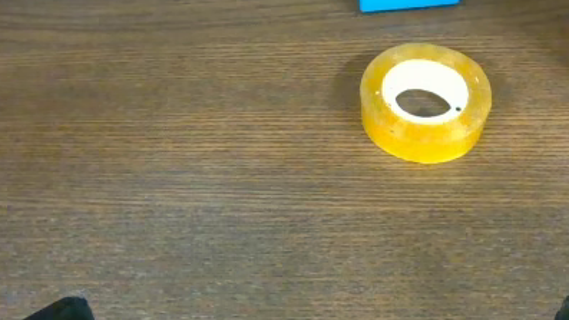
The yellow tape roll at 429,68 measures 2.2 inches across.
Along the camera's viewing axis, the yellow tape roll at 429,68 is 8.3 inches out.
